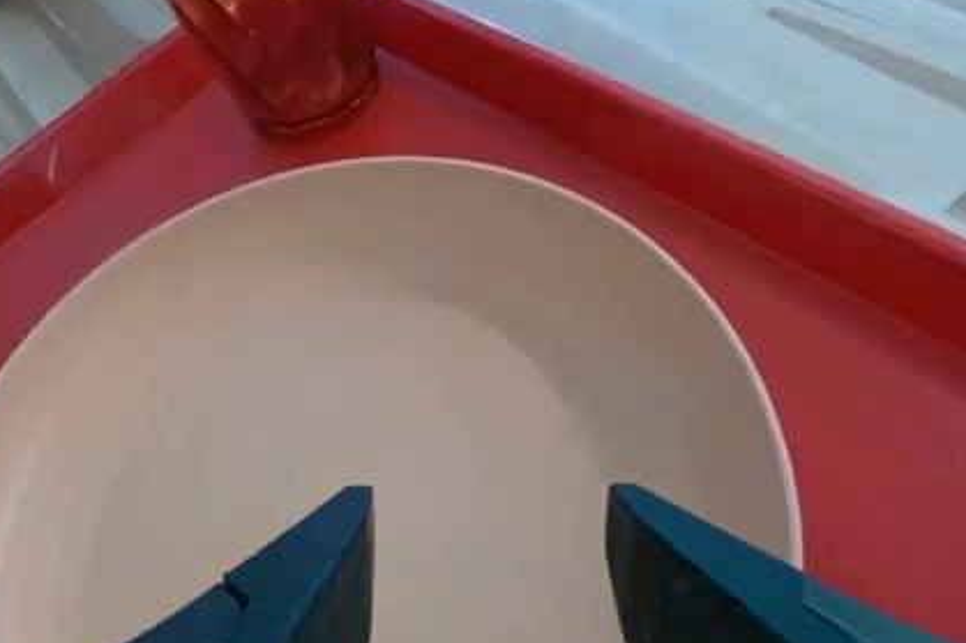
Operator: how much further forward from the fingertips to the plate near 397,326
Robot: The plate near 397,326 is 16.3 cm ahead.
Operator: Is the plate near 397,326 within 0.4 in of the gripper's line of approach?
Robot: No.
